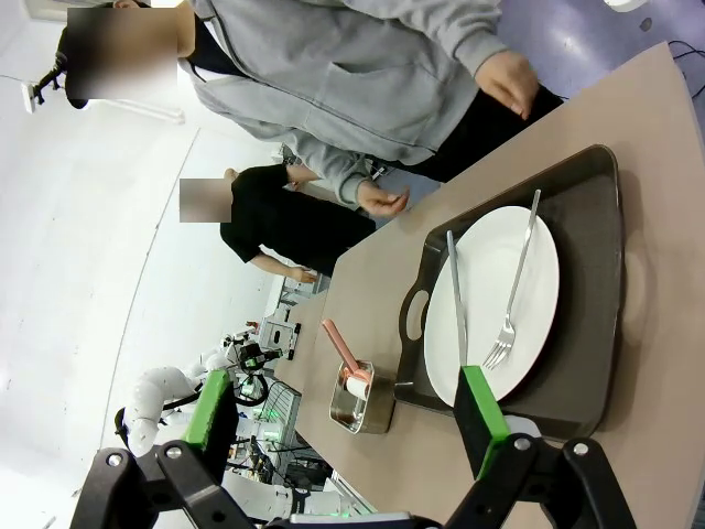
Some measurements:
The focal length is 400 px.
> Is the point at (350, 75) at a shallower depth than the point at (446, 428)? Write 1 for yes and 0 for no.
0
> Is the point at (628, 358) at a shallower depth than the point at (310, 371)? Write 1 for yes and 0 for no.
1
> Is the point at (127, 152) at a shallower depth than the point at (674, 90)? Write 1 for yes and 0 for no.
0
